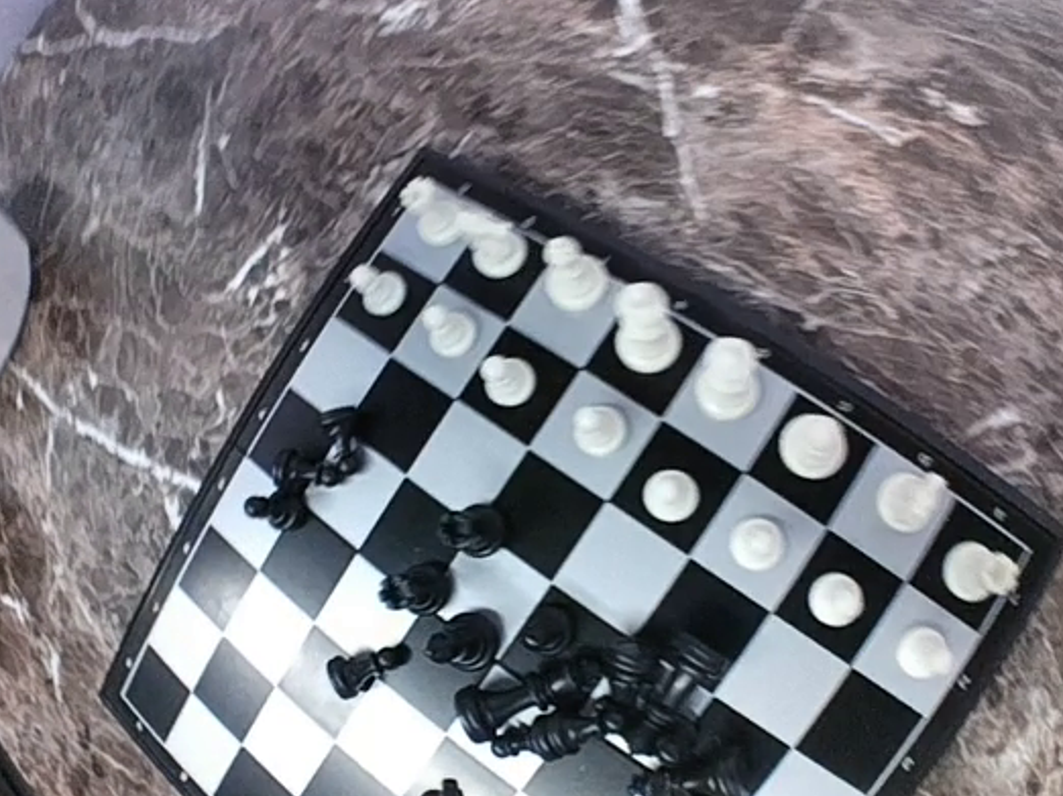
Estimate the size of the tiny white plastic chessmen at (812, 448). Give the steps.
Physical span ≈ 2.0 cm
Edge pixels: (812, 414), (812, 479)
Span in pixels = 479 - 414 = 65 px
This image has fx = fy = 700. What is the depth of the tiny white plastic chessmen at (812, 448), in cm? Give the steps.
Depth = focal length * physical span / span in pixels = 700 * 2.0 / 65 = 21.5 cm
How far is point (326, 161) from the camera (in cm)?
28.7
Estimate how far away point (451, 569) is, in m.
0.23
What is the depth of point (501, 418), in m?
0.23
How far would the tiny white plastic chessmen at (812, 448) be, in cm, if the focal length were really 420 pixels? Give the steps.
Depth = focal length * physical span / span in pixels = 420 * 2.0 / 65 = 12.9 cm
